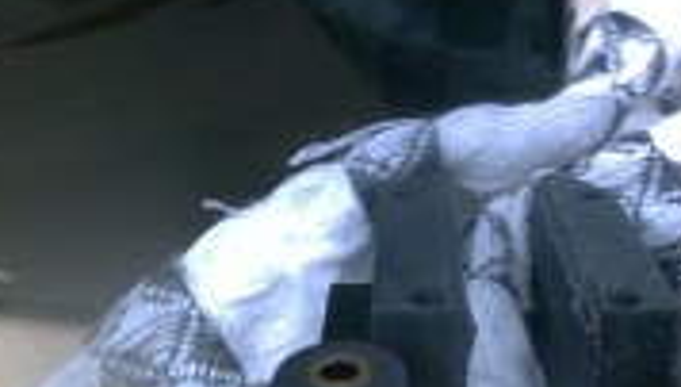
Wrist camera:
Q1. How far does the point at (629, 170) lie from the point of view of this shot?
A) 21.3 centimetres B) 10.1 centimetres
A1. B

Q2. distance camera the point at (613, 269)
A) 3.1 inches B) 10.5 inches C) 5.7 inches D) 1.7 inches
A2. A

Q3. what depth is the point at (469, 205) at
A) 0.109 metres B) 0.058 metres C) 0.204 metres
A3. A

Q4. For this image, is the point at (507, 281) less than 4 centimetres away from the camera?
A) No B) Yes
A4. A

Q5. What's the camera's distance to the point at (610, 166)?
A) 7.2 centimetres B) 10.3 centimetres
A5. B

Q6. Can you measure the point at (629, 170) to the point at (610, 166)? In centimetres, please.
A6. 0.3 centimetres

